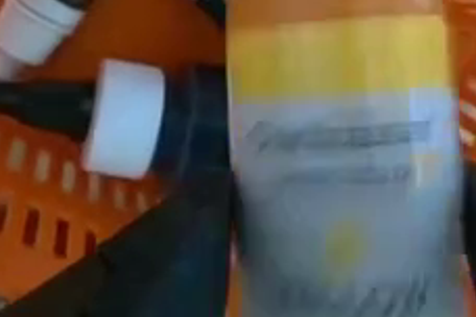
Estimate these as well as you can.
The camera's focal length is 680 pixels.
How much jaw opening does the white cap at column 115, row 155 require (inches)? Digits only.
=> 0.6
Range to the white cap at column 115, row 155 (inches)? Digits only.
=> 5.9
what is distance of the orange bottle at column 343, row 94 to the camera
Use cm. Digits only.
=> 9.1
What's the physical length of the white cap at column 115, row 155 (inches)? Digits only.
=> 1.0
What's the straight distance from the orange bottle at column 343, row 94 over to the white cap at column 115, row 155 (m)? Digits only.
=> 0.075
